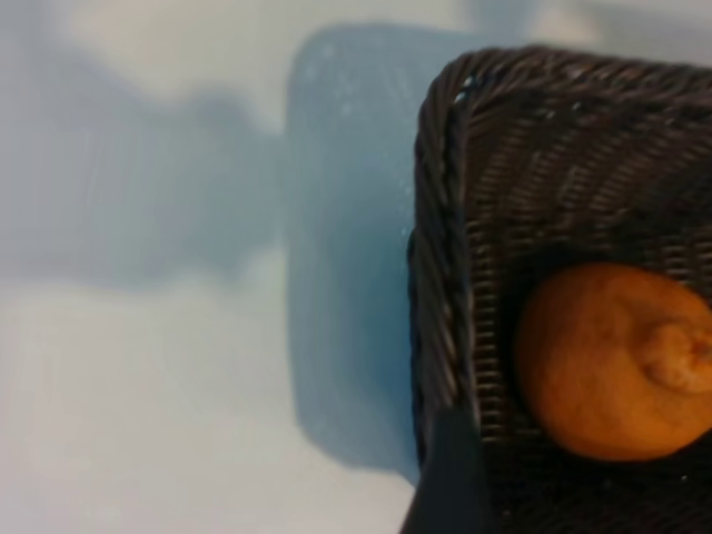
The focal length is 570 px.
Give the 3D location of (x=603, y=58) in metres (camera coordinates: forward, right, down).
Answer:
(0.212, 0.088, -0.071)

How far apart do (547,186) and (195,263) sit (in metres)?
0.166

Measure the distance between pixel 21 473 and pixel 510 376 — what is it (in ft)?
0.684

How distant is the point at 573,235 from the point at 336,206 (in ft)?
0.395

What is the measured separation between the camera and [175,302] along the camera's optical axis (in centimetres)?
25.0

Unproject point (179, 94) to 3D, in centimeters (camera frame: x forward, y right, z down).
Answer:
(26.8, -8.5, -7.4)

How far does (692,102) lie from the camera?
0.226m

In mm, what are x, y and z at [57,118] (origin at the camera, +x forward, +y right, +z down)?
(251, -132, -58)

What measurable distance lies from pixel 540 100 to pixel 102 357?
0.201m

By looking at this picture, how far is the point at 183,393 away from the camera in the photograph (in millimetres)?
244

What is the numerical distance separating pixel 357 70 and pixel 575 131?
0.382ft

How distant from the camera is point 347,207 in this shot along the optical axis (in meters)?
0.281

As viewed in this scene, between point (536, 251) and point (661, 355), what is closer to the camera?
point (661, 355)

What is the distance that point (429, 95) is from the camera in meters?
0.200

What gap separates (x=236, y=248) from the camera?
262 mm

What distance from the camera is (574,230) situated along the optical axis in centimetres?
29.2

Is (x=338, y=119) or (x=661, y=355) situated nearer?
(x=661, y=355)

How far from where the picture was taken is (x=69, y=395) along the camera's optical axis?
0.760 feet

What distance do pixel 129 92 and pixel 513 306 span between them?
0.672ft

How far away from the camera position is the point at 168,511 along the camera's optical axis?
0.769 feet
